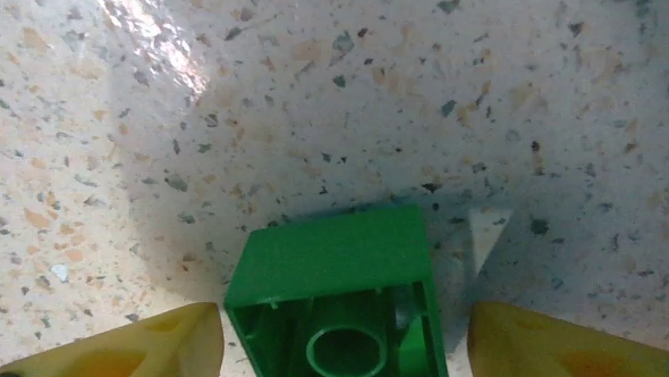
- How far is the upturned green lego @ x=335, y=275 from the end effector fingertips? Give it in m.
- Approx. 0.029 m.
